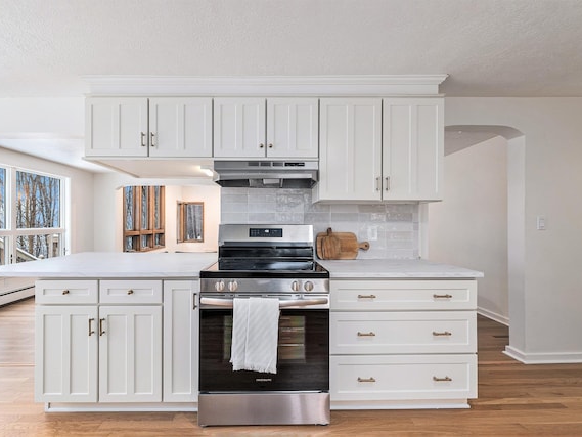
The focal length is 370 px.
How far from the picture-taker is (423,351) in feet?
7.52

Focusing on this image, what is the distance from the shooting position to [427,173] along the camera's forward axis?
2.65m

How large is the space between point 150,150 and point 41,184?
5.07 meters

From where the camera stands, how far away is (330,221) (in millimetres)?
2977

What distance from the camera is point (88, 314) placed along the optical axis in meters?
2.17

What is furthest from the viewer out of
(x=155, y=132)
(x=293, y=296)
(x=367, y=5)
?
(x=155, y=132)

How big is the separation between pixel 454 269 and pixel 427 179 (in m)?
0.66

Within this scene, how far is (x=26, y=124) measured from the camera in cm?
302

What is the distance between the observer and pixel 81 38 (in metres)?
2.06

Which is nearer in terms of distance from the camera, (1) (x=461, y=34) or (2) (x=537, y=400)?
(1) (x=461, y=34)

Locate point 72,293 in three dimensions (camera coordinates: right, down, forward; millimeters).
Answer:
(-1304, 444, 2167)

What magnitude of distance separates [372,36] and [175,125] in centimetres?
140

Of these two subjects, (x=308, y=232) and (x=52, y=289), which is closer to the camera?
(x=52, y=289)

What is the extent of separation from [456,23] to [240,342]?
2079 mm

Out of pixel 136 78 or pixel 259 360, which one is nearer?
pixel 259 360

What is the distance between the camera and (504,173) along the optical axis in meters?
4.33

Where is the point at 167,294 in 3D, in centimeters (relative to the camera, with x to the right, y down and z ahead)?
(-75, 46, 221)

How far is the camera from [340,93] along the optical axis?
2662 mm

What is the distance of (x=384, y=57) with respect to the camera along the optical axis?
7.71 feet

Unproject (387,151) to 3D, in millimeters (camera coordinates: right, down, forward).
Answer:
(681, -472, 2636)

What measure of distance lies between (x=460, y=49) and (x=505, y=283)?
10.2ft

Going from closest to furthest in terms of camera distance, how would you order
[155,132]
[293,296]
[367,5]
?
[367,5]
[293,296]
[155,132]

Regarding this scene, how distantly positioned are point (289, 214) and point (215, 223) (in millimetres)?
6507
